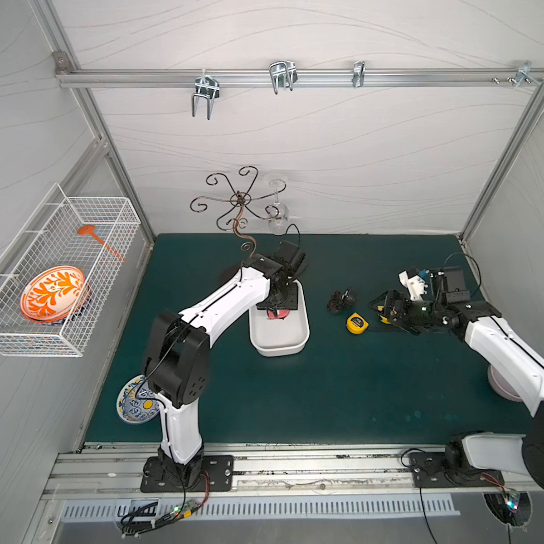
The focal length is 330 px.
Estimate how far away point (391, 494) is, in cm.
72.6
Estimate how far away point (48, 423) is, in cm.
73.8
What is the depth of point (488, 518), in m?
0.703
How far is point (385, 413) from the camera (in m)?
0.838
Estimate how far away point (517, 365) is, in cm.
49.3
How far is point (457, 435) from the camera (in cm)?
67.5
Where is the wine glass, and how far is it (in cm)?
(279, 216), 97.1 cm
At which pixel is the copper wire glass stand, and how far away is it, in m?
(242, 201), 0.883 m
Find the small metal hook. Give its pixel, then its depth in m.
(358, 75), 0.801 m
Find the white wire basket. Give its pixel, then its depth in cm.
(47, 297), 64.3 cm
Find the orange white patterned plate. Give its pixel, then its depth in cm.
(48, 291), 64.5 cm
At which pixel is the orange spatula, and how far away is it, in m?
(88, 229), 0.793 m
